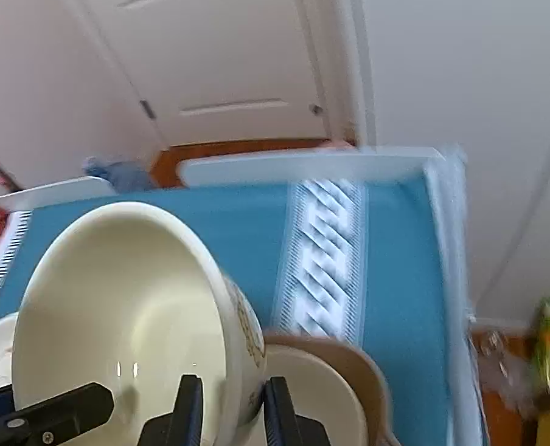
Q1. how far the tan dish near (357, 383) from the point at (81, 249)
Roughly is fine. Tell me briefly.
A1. Going straight from the tan dish near (357, 383) to the point at (81, 249) covers 6 inches.

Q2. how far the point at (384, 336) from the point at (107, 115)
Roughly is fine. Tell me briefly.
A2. Going straight from the point at (384, 336) to the point at (107, 115) covers 52 inches.

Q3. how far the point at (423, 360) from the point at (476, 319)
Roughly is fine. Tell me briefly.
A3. Going straight from the point at (423, 360) to the point at (476, 319) covers 30 inches.

